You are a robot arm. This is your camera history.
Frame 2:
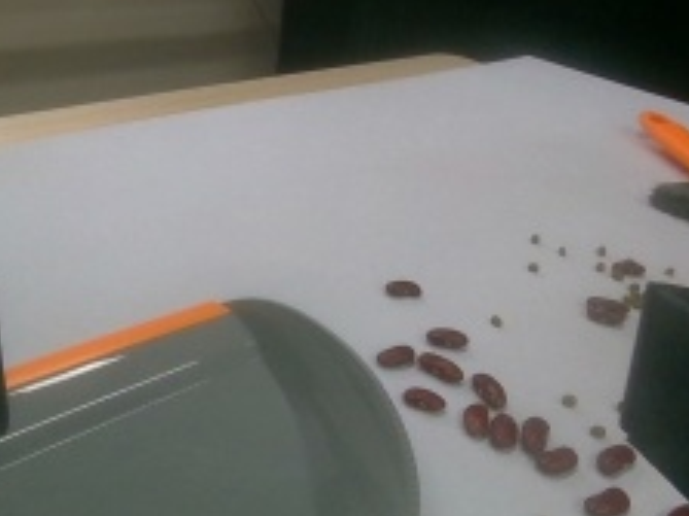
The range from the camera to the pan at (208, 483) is 20 cm.
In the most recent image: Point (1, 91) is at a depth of 139 cm.
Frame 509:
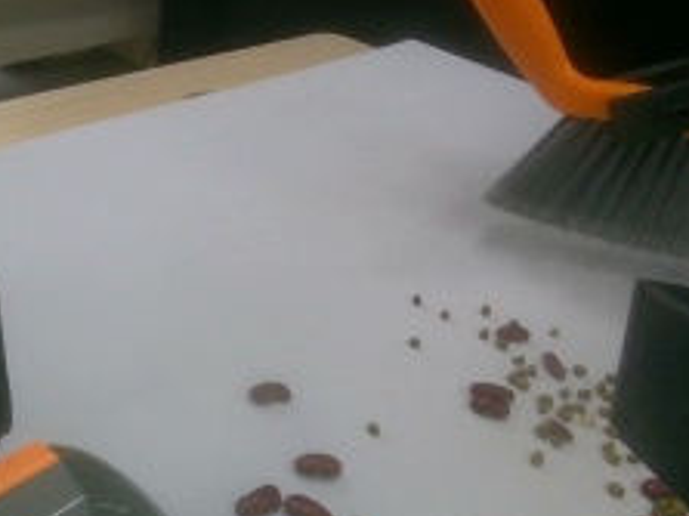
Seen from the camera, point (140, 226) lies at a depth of 33 cm.
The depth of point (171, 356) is 27 cm.
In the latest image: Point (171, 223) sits 34 cm from the camera.
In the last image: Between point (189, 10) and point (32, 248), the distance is 137 cm.
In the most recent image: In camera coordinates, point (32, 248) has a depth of 30 cm.
